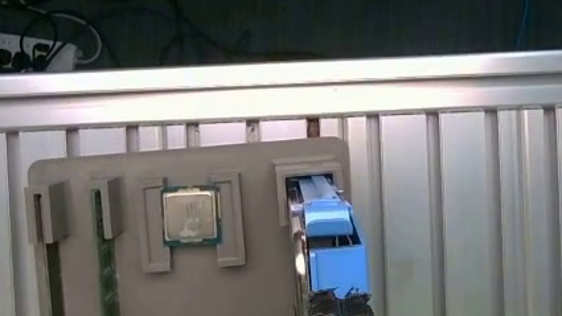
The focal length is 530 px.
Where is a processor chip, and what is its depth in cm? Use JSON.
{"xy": [191, 208], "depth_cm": 32.4}
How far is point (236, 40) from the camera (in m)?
1.147
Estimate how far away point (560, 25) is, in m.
1.164
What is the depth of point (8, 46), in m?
1.141
